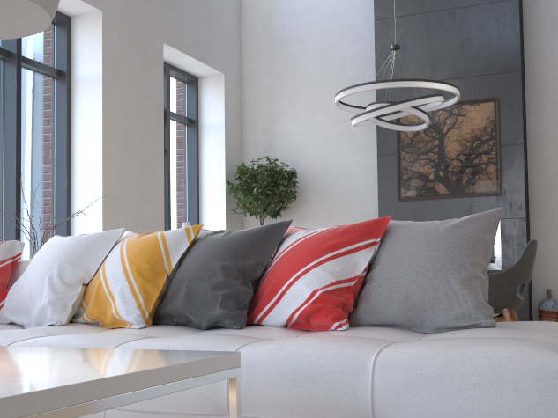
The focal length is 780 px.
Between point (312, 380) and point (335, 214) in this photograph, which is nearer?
point (312, 380)

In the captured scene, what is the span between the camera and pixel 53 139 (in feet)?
22.7

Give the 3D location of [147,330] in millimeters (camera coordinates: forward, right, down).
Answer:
(2828, -477, 442)

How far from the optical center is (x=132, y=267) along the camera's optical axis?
3.03 m

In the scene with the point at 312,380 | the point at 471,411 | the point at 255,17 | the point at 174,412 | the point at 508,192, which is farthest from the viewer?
the point at 255,17

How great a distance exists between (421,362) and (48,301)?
1716 mm

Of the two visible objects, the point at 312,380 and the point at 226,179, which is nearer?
the point at 312,380

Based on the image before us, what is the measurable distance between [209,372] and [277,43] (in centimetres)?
803

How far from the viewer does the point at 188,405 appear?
7.11 ft

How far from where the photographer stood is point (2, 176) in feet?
20.7

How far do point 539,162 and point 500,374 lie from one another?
21.5ft

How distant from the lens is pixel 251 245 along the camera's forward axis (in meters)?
2.93

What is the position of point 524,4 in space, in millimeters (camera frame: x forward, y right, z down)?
(8174, 2548, -2117)

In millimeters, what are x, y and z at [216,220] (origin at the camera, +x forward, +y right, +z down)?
(8909, -713, 132)

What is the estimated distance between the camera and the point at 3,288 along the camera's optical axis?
345cm

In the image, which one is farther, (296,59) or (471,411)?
(296,59)

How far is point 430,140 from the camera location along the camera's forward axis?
26.6 feet

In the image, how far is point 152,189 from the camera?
295 inches

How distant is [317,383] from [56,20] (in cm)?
577

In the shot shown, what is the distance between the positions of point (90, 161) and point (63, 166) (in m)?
0.25

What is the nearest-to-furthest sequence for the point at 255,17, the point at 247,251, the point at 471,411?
1. the point at 471,411
2. the point at 247,251
3. the point at 255,17

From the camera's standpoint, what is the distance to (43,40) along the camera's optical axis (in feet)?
22.6

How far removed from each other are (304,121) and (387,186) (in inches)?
54.6
